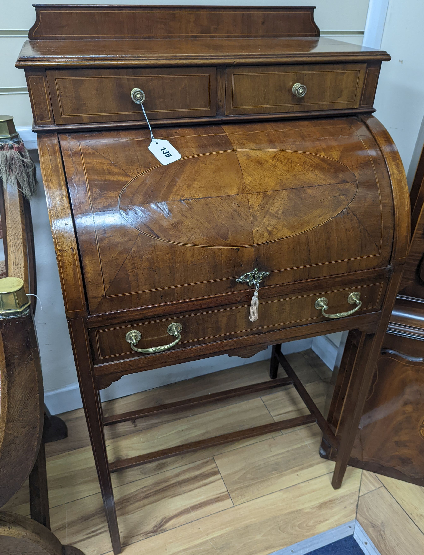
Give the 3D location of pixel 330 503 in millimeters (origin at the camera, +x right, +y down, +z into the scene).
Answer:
(430, 818, 1479)

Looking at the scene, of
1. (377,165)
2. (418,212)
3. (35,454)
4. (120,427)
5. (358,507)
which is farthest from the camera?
(120,427)

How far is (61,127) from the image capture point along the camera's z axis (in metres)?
0.91

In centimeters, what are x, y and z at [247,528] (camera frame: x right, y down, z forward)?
(12, 86, 140)

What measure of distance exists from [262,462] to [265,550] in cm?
32

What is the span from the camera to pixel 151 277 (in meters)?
0.89

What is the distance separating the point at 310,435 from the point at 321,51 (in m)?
1.42

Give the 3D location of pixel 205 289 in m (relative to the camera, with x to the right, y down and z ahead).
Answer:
(-0.02, 0.03, 0.94)

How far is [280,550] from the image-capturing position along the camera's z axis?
1.34m

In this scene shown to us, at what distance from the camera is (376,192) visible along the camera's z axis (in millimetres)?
1019

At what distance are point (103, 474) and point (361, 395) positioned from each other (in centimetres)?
82

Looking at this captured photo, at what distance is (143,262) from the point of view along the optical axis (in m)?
0.87

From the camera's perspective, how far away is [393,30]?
4.77ft

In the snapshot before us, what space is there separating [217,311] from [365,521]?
3.36ft

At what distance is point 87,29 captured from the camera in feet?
3.78

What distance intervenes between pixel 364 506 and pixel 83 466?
106cm

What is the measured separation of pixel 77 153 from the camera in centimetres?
90

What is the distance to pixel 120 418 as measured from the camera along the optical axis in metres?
1.62

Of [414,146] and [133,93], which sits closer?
[133,93]

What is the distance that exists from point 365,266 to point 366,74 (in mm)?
508

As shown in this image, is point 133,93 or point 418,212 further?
point 418,212

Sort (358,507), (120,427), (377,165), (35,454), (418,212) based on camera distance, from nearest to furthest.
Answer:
1. (35,454)
2. (377,165)
3. (418,212)
4. (358,507)
5. (120,427)

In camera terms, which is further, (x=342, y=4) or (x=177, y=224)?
(x=342, y=4)
